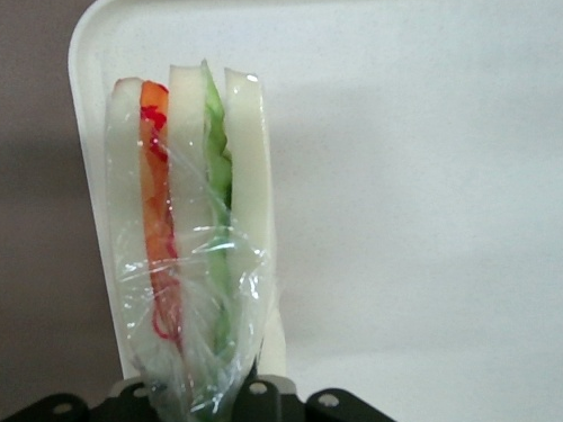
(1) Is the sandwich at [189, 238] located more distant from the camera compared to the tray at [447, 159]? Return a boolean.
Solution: false
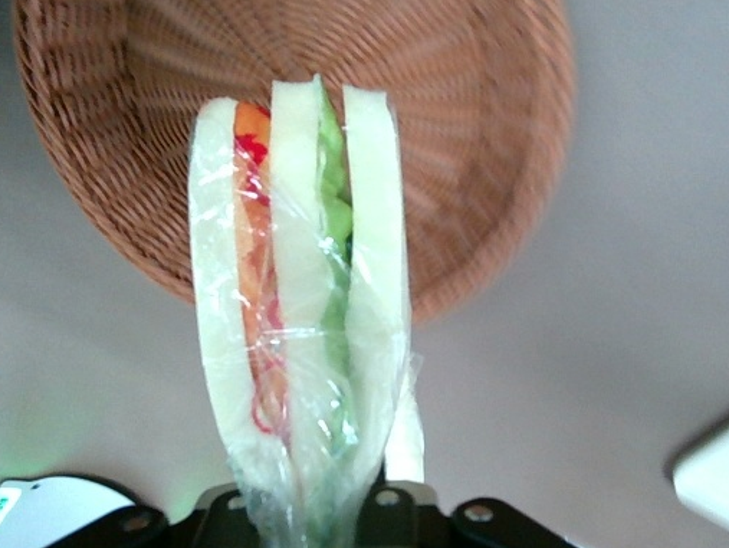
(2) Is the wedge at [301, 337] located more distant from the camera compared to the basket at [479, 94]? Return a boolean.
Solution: false
